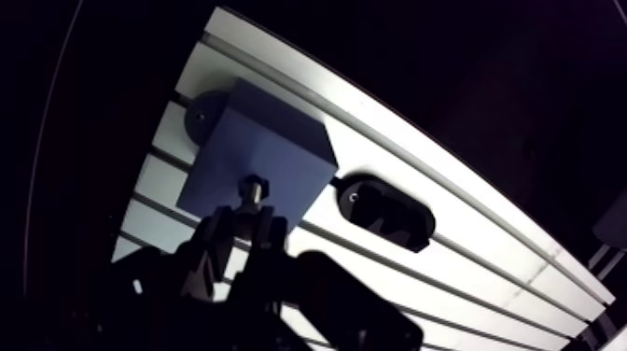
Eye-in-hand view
How far back is the surface at x=554, y=329 relative to the surface at x=269, y=78, as seen by the camera? [mm]
Answer:
About 238 millimetres
Nearer to camera: the surface at x=135, y=232, or the surface at x=428, y=75?
Answer:
The surface at x=135, y=232
Between the surface at x=514, y=105 and the surface at x=428, y=75, what's the distance? [mm]
Answer:
About 420 millimetres
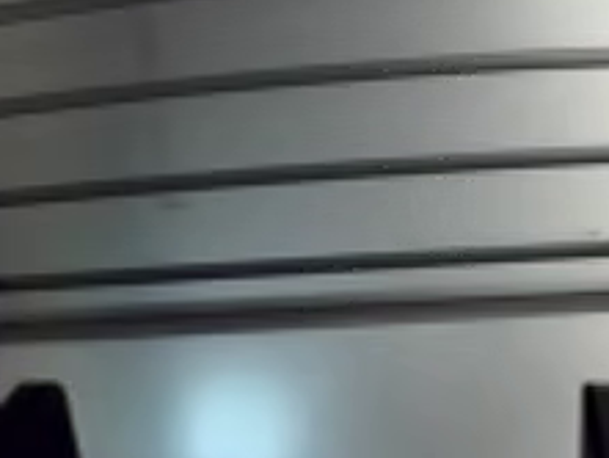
Between the surface at x=354, y=384 and the surface at x=469, y=216, what's the distance? [mm]
Answer:
About 112 millimetres
